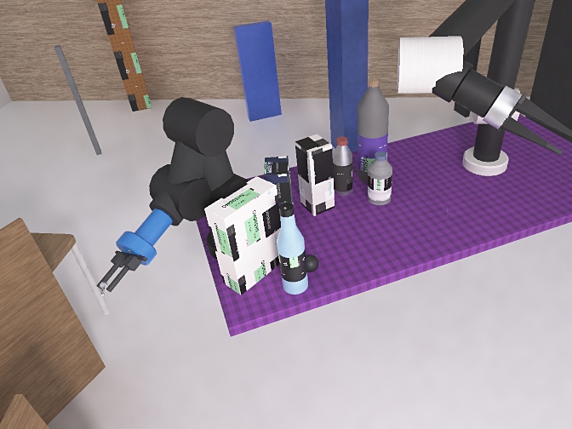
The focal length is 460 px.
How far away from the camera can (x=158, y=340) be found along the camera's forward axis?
2.053 metres

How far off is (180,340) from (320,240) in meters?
1.102

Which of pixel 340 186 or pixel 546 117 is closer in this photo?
pixel 546 117

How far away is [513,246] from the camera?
7.514 feet

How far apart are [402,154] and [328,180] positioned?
0.392m

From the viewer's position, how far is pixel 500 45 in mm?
1161

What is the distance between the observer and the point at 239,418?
172.5 centimetres

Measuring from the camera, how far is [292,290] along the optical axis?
1065mm

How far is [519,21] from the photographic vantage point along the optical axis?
110.7 centimetres

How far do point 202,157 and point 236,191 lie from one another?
10.3cm

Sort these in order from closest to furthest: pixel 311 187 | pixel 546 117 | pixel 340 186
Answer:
pixel 546 117
pixel 311 187
pixel 340 186

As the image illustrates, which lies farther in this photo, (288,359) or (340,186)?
(288,359)

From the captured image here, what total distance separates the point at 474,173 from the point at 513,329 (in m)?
0.886

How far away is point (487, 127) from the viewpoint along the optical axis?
1.309 m

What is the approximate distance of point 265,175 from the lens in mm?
1173

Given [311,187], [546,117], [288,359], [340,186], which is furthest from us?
[288,359]

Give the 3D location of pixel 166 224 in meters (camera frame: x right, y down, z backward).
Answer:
(-0.264, 0.022, -1.040)

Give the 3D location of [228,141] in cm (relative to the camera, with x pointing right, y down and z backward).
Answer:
(-12.4, -15.7, -100.9)

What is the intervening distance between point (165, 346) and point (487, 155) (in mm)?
1504

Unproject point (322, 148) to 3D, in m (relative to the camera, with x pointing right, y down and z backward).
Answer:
(0.093, -0.170, -1.187)

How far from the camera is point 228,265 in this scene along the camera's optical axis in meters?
1.049

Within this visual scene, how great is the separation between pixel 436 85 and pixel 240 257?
53.9cm
